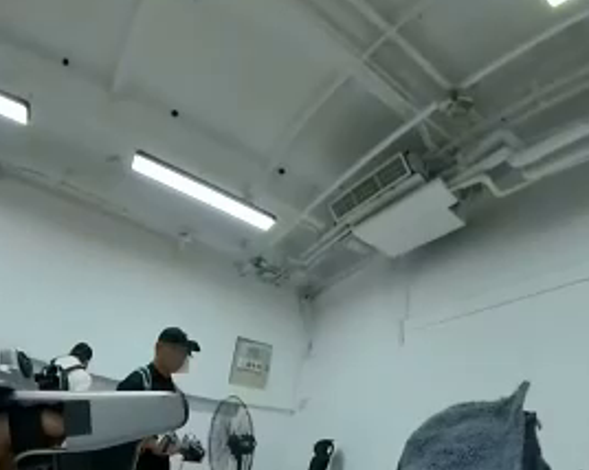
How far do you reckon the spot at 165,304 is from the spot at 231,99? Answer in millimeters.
Around 2181 mm.
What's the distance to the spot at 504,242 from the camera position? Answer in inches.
Maybe 87.5 in.
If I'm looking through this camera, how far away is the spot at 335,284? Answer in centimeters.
It's 430.2 cm away.
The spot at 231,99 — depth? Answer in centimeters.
About 288.0 cm.
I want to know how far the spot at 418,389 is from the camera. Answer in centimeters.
The depth is 230.9 cm.
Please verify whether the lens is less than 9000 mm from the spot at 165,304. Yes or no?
yes
